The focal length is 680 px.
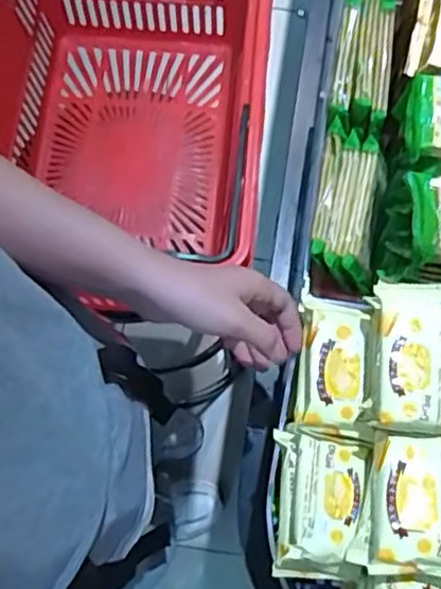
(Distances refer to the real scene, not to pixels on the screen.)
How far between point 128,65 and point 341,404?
0.633 metres

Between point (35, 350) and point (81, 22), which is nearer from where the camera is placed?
point (35, 350)

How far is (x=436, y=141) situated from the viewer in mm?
468

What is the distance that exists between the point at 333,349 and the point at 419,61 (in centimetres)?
22.5

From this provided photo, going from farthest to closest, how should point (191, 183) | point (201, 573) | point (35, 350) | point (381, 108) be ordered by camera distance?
point (201, 573) > point (191, 183) > point (381, 108) > point (35, 350)

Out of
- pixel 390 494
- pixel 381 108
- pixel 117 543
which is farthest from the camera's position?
pixel 381 108

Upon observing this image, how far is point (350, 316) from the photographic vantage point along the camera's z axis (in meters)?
0.522

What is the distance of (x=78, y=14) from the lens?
0.924m

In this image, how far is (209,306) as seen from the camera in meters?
0.466

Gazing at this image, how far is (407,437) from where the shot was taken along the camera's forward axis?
0.456 metres

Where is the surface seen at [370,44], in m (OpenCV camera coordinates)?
(0.133, -0.219, 0.612)

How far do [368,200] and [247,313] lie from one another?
0.174 meters

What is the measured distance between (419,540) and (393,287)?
171mm

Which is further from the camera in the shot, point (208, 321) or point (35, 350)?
point (208, 321)

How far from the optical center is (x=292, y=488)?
19.43 inches

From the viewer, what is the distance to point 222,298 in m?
0.470

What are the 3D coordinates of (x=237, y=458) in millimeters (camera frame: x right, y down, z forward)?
(36, 337, 1381)

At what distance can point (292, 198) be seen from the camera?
0.738 meters

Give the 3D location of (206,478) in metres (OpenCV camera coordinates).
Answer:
(-0.028, 0.372, 1.366)

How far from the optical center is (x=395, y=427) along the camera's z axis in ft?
1.498

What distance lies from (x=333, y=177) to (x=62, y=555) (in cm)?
36.7

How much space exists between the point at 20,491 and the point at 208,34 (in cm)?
73.8
